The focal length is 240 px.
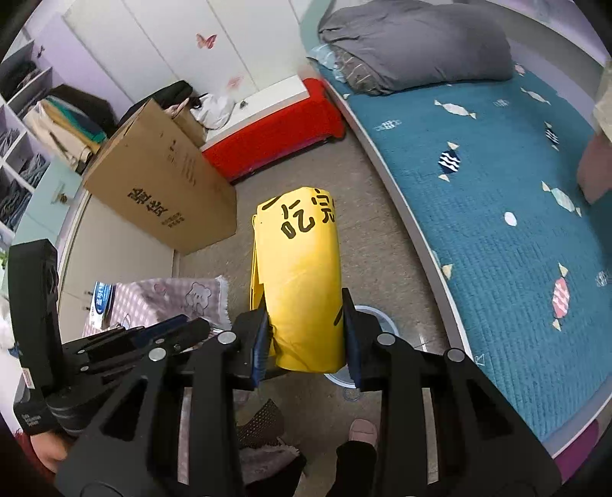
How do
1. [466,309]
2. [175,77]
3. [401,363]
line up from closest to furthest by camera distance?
[401,363] → [466,309] → [175,77]

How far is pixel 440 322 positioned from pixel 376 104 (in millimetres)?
874

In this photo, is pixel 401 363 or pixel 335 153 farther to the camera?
pixel 335 153

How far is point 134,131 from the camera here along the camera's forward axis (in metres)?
0.683

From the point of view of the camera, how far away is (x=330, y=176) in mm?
1263

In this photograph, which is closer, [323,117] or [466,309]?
[466,309]

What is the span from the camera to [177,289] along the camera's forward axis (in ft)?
1.647

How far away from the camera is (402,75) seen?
690 mm

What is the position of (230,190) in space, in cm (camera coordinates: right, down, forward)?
(-47.6, -27.8, 139.4)

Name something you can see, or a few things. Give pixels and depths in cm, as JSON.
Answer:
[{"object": "folded yellow package", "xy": [301, 283], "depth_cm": 9.7}]

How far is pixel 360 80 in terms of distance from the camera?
75.4 centimetres

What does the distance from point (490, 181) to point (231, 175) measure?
1.334 meters

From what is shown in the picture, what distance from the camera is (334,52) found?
85.0 centimetres

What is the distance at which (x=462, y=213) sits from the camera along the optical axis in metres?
0.496

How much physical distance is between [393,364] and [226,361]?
54 mm

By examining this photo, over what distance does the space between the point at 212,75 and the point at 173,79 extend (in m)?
0.257

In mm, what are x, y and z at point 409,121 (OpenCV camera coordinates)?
(353, -395, 695)

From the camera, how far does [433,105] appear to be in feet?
2.289
